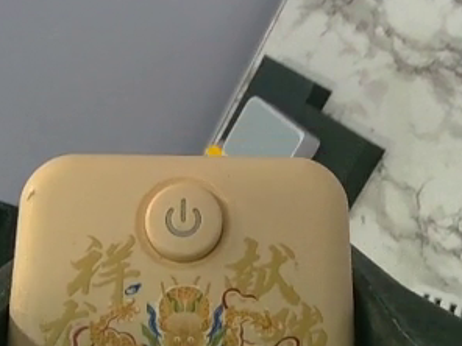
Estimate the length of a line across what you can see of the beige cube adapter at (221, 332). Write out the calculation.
True size ≈ 4.8 cm
Endpoints: (10, 332), (351, 332)
Size in the image = 351 - 10 = 341 px
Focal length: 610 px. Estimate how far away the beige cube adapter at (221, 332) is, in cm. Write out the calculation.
Distance from the camera = focal length · true size / size in the image = 610 · 4.8 / 341 = 8.6 cm
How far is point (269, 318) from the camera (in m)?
0.094
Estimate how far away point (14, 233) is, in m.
0.157
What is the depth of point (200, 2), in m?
0.735
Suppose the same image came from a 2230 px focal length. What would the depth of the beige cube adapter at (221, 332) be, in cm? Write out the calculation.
Distance from the camera = focal length · true size / size in the image = 2230 · 4.8 / 341 = 31.4 cm
